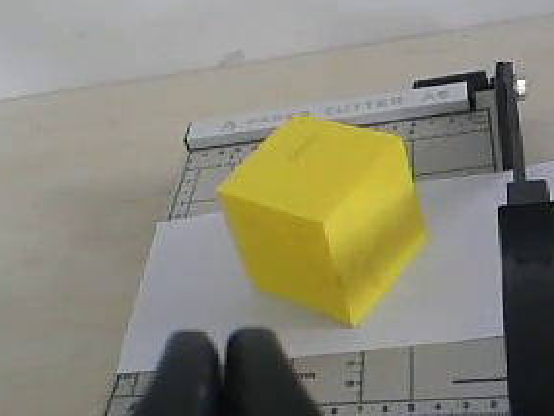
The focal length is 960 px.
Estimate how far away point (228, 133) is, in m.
0.55
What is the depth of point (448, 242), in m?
0.43
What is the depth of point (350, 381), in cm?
38.8
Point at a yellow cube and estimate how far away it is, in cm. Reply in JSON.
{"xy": [321, 207], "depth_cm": 38.5}
